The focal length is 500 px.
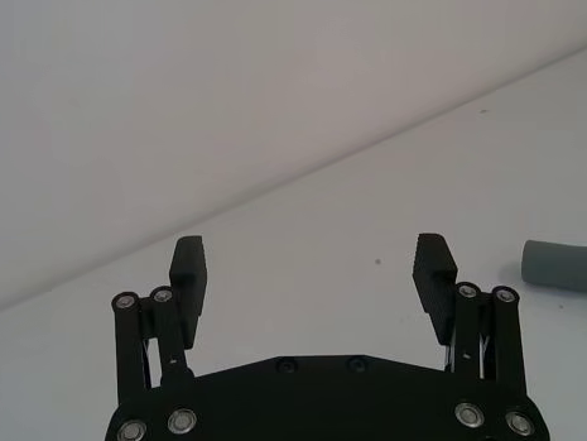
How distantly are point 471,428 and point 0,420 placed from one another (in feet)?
1.165

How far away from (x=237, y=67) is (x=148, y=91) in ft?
0.286

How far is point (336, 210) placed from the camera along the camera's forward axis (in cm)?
47.3

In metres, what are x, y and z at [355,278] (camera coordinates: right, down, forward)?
(0.048, 0.045, 0.389)

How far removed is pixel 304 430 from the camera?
0.097 m

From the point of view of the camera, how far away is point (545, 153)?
48.3cm

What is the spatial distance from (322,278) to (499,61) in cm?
40.8

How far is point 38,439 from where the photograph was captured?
327 millimetres

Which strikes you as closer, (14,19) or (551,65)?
(14,19)

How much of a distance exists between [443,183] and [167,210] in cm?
27.0

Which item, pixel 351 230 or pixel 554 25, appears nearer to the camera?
pixel 351 230

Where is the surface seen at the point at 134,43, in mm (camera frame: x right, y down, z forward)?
(-131, -146, 400)

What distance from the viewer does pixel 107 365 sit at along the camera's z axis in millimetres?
374

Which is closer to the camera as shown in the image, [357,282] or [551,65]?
[357,282]

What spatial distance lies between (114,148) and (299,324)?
0.732ft

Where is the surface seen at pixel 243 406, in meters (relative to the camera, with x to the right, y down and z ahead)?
(-0.010, 0.037, 0.102)

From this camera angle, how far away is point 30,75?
371 mm

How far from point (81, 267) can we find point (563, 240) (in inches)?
16.38

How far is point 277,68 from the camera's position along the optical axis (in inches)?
18.93

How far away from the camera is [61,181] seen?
42.0cm

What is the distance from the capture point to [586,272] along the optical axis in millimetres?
316
